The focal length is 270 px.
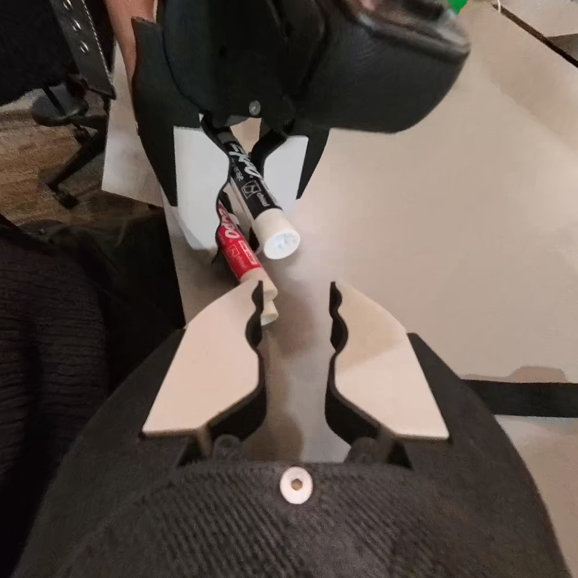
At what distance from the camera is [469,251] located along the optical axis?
22.8 cm

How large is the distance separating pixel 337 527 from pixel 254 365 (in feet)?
0.145

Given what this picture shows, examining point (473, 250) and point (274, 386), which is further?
point (473, 250)

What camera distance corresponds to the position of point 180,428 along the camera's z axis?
2.49 inches

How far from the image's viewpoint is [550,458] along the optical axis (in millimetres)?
157

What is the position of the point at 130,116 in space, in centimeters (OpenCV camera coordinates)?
(-37.2, -40.5, 66.5)

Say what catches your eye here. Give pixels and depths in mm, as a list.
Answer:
- beige table (464,254): 226 mm
- red-labelled marker (238,251): 173 mm
- black marker (260,198): 135 mm

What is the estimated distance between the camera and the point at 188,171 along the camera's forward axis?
0.457ft

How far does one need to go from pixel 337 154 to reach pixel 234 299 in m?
0.230

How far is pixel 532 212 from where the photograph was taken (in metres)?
0.251

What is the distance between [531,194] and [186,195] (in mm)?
317

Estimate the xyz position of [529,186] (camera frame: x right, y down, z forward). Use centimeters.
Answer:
(24.1, -10.3, 26.7)

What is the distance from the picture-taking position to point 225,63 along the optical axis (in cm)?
11.3

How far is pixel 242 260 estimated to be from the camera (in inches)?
6.73

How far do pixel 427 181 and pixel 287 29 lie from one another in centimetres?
25.3

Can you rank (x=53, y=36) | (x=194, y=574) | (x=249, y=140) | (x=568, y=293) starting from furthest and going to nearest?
(x=249, y=140) → (x=568, y=293) → (x=53, y=36) → (x=194, y=574)

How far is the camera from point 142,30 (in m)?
0.100

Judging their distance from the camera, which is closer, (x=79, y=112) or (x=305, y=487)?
(x=305, y=487)
